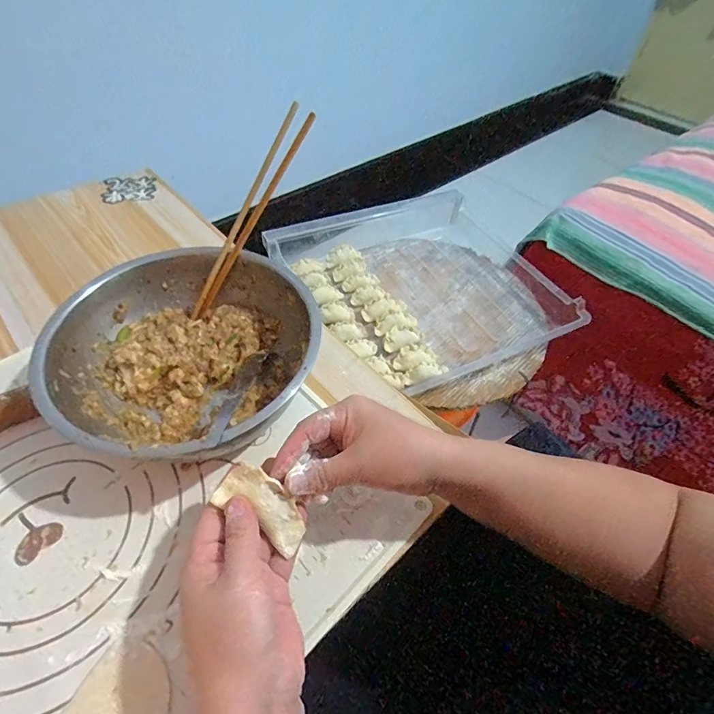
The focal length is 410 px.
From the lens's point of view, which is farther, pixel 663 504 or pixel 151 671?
pixel 663 504

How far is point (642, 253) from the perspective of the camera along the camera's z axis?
688 millimetres

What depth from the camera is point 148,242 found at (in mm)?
560

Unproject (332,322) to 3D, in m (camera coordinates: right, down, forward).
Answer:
(-0.036, -0.050, 0.594)

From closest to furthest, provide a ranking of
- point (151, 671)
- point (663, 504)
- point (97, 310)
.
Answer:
point (151, 671)
point (663, 504)
point (97, 310)

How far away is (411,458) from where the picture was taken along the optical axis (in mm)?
286

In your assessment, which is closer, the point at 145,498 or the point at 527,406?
the point at 145,498

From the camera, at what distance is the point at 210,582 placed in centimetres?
23.8

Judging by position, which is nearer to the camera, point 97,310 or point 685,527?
point 685,527

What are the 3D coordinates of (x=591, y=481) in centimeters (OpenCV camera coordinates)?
(17.8, 9.4, 31.1)

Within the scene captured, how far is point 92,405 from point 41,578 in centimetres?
13.6

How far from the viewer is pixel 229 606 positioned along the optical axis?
0.22 m

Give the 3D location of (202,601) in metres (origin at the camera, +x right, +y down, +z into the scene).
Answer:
(-0.086, 0.136, 0.229)

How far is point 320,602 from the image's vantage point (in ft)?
1.00

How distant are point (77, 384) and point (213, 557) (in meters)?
0.22

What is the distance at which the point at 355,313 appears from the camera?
61.6 centimetres

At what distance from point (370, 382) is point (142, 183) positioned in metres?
0.52

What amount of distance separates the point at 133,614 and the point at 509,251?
2.263ft

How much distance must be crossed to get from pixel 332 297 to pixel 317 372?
8.69 inches

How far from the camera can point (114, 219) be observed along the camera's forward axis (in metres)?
0.59

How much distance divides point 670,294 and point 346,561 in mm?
650

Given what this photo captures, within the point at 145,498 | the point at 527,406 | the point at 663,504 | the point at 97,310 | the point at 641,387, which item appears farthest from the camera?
the point at 527,406

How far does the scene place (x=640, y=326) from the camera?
2.268ft
